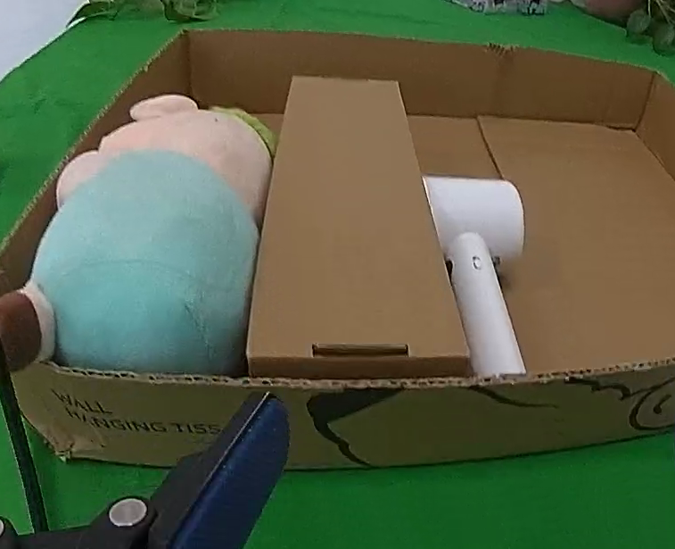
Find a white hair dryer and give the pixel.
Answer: (481, 254)
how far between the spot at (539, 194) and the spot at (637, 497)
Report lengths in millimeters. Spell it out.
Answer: two hundred forty-six millimetres
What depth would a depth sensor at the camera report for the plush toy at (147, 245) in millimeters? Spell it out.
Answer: one hundred eighty-four millimetres
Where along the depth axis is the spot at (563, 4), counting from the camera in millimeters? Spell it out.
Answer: one thousand forty millimetres
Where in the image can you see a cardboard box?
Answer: (477, 415)
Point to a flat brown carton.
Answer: (357, 237)
